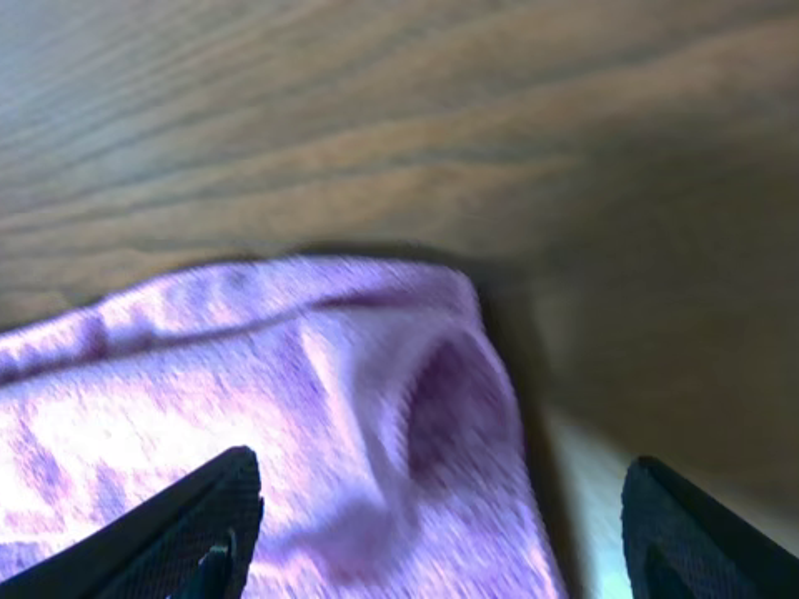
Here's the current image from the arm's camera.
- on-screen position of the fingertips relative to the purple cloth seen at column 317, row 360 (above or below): below
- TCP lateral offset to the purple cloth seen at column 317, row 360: 3.2 centimetres to the left
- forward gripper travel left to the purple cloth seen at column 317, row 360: 4.7 centimetres
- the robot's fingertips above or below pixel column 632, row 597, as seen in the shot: above
